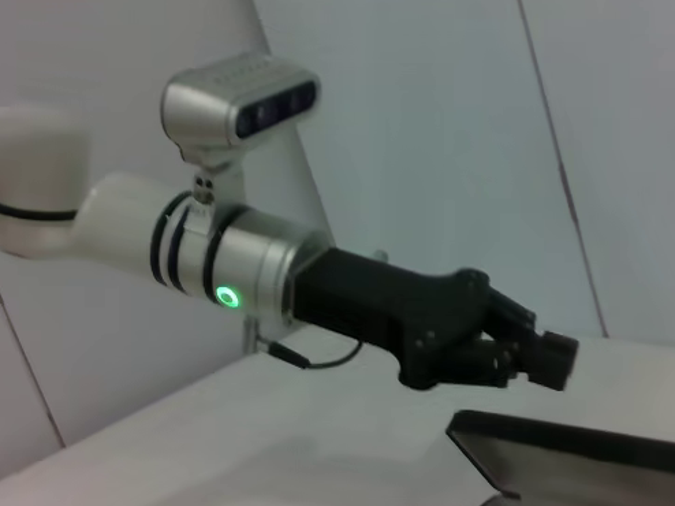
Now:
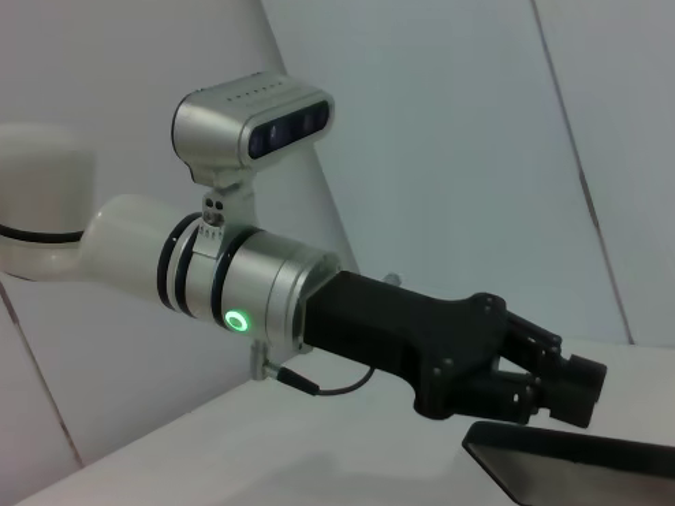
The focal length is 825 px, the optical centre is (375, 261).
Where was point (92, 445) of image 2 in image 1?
[75, 427]
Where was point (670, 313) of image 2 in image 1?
[644, 305]
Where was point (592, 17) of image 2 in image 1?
[577, 15]
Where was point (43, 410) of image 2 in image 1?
[26, 390]
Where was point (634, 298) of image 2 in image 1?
[610, 290]
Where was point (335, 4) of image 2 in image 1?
out of view
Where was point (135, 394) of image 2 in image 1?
[119, 375]
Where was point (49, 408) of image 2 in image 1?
[33, 387]
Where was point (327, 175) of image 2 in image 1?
[311, 161]
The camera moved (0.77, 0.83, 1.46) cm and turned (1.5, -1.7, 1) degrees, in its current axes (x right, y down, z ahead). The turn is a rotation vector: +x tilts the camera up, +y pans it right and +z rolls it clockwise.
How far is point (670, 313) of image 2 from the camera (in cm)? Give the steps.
Match in image 1: (644, 305)
Lens distortion: small
Without the rotation = (644, 305) rotated by (-1.5, 1.7, -1) degrees = (673, 322)
Disparity in y = 322 − 313 = 9 px, too small to triangulate
Depth ≈ 69.6 cm
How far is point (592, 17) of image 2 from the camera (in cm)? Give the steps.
Match in image 1: (577, 15)
Lens distortion: small
Without the rotation = (577, 15) rotated by (-1.5, 1.7, -1) degrees = (597, 33)
Disparity in y = 33 − 17 = 16 px
Pixels from centre = 33 − 261 = -228 px
Depth = (focal length × move down − pixels from centre × move ahead) / disparity = (825 × 0.83 − (-228) × 1.46) / 16 = (684.75 − (-332.88)) / 16 = 1017.63 / 16 = 63.6 cm
